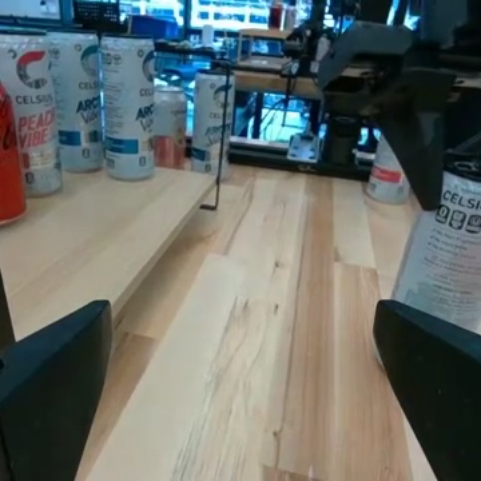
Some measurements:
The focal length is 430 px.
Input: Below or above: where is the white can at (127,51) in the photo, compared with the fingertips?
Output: above
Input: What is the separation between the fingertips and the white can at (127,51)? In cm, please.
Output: 38.9 centimetres
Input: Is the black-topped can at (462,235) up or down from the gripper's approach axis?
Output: down
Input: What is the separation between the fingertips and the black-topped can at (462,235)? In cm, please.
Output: 20.2 centimetres
